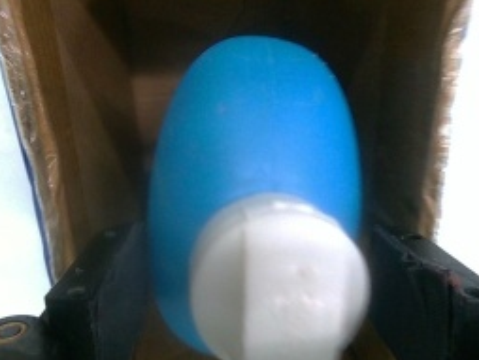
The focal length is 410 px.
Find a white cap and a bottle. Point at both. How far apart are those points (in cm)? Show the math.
White cap: pixel (280, 287), depth: about 5.7 cm
Bottle: pixel (261, 270), depth: about 5.7 cm
Difference across the image: about 0.3 cm
Depth difference = 5.7 - 5.7 = 0.0 cm
Total distance = sqrt(difference across the image^2 + depth difference^2) = sqrt(0.3^2 + 0.0^2) = 0.3 cm
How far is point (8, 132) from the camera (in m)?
0.25
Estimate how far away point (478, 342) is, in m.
0.07
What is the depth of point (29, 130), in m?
0.09
